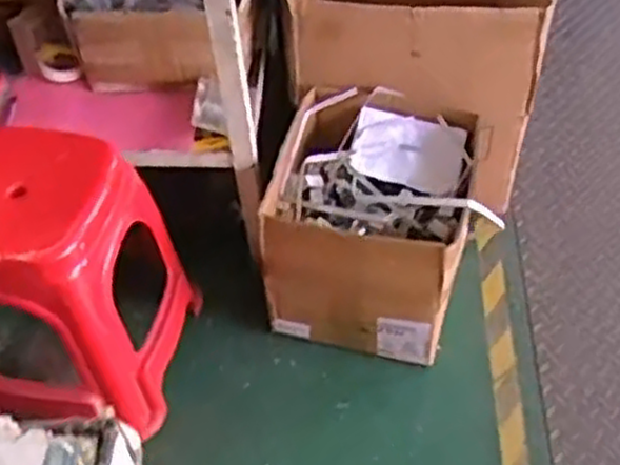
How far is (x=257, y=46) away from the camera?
5.139ft

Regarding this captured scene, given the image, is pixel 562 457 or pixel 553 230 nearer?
pixel 562 457

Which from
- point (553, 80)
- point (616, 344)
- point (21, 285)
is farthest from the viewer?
point (553, 80)

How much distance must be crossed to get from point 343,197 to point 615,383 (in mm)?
625

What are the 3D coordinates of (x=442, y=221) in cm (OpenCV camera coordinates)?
(24.0, -2.0, 144.0)

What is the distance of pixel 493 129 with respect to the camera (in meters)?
1.556

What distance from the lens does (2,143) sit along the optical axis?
130.2 cm

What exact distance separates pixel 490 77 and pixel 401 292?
0.447m

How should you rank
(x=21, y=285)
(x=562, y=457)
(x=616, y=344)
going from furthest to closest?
(x=616, y=344)
(x=562, y=457)
(x=21, y=285)

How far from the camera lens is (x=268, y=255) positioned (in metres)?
1.387

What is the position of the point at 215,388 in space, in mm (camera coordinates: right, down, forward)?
(-178, 294, 1509)

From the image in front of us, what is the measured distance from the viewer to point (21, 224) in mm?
1205

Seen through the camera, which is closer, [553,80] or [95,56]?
[95,56]

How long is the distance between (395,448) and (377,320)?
0.755 feet

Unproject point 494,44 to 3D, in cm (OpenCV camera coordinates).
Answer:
(33.3, -34.0, 143.7)

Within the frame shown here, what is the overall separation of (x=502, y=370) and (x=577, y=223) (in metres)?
0.418

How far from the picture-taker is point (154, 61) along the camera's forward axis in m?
1.451

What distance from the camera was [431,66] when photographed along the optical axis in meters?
1.471

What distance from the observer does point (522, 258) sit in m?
1.685

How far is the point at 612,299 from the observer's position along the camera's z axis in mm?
1640

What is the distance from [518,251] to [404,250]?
49.0 centimetres

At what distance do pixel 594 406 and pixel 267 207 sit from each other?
2.314ft

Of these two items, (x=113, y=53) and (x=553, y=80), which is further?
(x=553, y=80)
